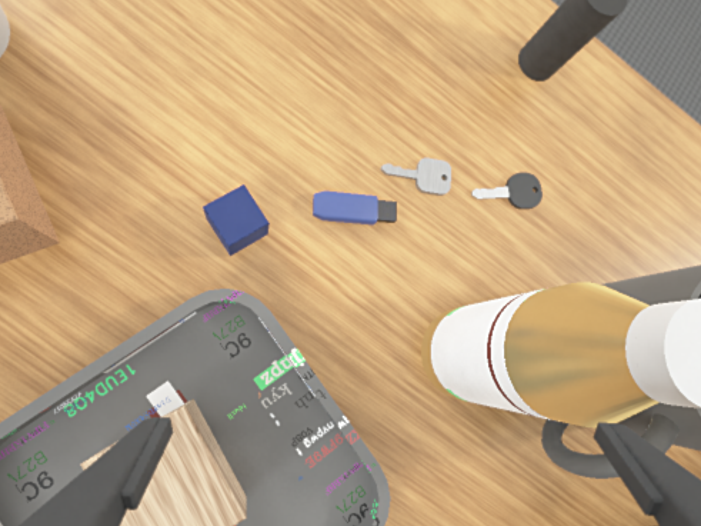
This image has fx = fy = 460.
dist the block seen at (182,498) to the point at (451,235) (inches)	7.8
dist the plug seen at (353,207) to the bottle seen at (590,355) (inches)	5.9
dist the point at (207,195) to the tray seen at (253,430) (inches)	5.1
dist the key seen at (426,176) to the point at (216,283) (inches)	5.4
dist the point at (523,489) to the point at (72,52) (inches)	13.8
dist the point at (249,106) to the point at (550,226) (inches)	7.9
